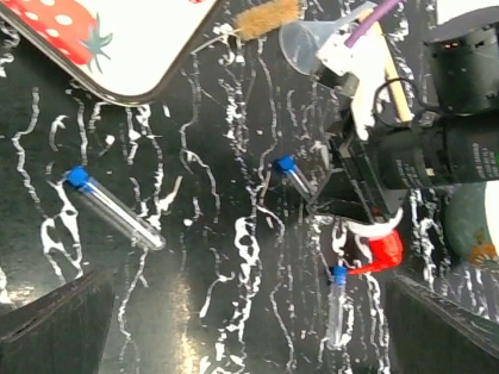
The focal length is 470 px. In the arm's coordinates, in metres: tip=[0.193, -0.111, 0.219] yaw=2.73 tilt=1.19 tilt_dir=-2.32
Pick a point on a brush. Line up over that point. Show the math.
Brush: pixel (259, 20)
Spot straight below the gripper: (49, 296)
Gap right in the picture ≈ 0.163 m
Gap up in the picture ≈ 0.270 m
Picture right, in the arm's axes = (cos(yaw), sin(yaw)) = (cos(2.73), sin(2.73)) = (-0.916, 0.400)
Picture up, in the arm's axes = (-sin(yaw), cos(yaw)) = (-0.400, -0.916)
Move = gap right * picture right + gap up * picture up = 0.163 * (-0.916, 0.400) + 0.270 * (-0.400, -0.916) = (-0.257, -0.182) m
Goal = tip + move = (0.193, -0.111) + (-0.257, -0.182) = (-0.064, -0.293) m
Length of the move = sqrt((-0.257)^2 + (-0.182)^2) = 0.315 m
Lined up to begin with (within 0.02 m)? 0.315 >= 0.02, so no
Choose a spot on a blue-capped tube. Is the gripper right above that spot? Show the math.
Blue-capped tube: pixel (97, 198)
Spot straight below the gripper: (49, 296)
Gap right in the picture ≈ 0.025 m
Gap up in the picture ≈ 0.071 m
Picture right, in the arm's axes = (cos(yaw), sin(yaw)) = (cos(2.73), sin(2.73)) = (-0.916, 0.400)
Picture up, in the arm's axes = (-sin(yaw), cos(yaw)) = (-0.400, -0.916)
Move = gap right * picture right + gap up * picture up = 0.025 * (-0.916, 0.400) + 0.071 * (-0.400, -0.916) = (-0.051, -0.055) m
Goal = tip + move = (0.193, -0.111) + (-0.051, -0.055) = (0.142, -0.166) m
Length of the move = sqrt((-0.051)^2 + (-0.055)^2) = 0.075 m
Lined up (within 0.02 m)? 0.075 >= 0.02, so no
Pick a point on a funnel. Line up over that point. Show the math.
Funnel: pixel (300, 37)
Spot straight below the gripper: (49, 296)
Gap right in the picture ≈ 0.238 m
Gap up in the picture ≈ 0.293 m
Picture right, in the arm's axes = (cos(yaw), sin(yaw)) = (cos(2.73), sin(2.73)) = (-0.916, 0.400)
Picture up, in the arm's axes = (-sin(yaw), cos(yaw)) = (-0.400, -0.916)
Move = gap right * picture right + gap up * picture up = 0.238 * (-0.916, 0.400) + 0.293 * (-0.400, -0.916) = (-0.335, -0.173) m
Goal = tip + move = (0.193, -0.111) + (-0.335, -0.173) = (-0.142, -0.284) m
Length of the move = sqrt((-0.335)^2 + (-0.173)^2) = 0.377 m
Lined up to begin with (within 0.02 m)? 0.377 >= 0.02, so no
